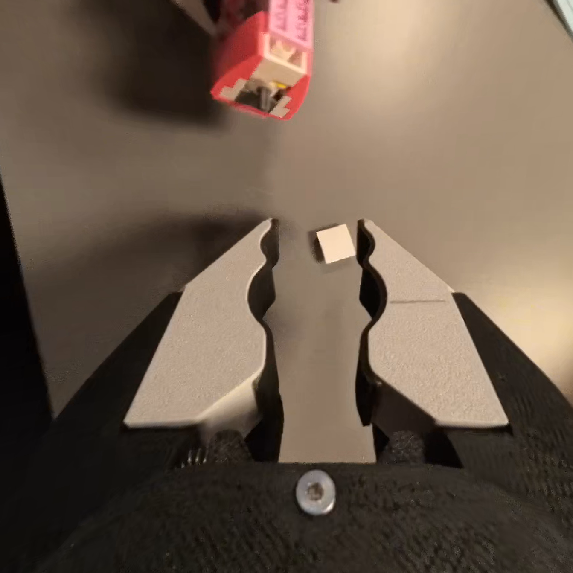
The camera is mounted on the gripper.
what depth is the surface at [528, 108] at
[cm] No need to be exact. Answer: 18 cm.
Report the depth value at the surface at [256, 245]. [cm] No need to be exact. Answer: 12 cm.
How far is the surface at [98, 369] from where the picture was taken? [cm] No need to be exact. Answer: 8 cm.
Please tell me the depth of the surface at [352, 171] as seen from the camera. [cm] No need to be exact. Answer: 18 cm.
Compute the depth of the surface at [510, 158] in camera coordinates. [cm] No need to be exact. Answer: 18 cm.
